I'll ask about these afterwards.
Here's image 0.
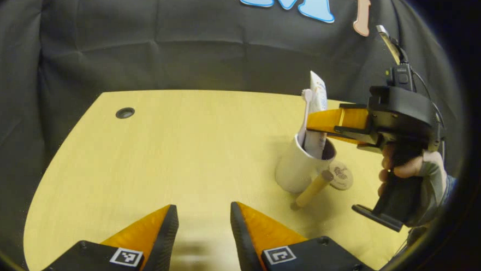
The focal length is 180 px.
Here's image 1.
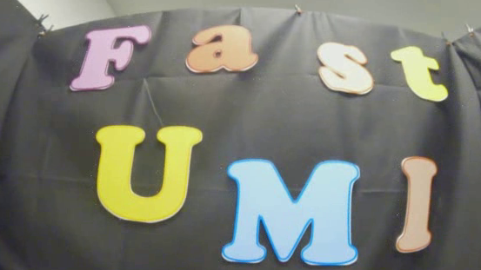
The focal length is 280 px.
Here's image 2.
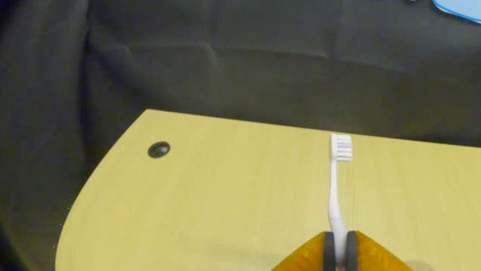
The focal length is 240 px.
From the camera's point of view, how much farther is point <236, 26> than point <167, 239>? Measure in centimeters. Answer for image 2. 16.4 cm
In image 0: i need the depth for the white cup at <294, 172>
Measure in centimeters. 30.5 cm
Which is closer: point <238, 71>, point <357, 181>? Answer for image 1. point <357, 181>
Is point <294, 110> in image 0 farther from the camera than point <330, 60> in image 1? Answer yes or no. no
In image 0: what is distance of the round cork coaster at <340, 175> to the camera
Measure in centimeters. 38.5 cm
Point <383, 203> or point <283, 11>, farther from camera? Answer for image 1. point <283, 11>
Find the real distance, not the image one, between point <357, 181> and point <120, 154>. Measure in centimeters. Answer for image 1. 73.0 cm
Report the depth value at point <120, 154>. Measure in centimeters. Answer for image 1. 80.1 cm
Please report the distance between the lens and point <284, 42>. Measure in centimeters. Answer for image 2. 53.5 cm
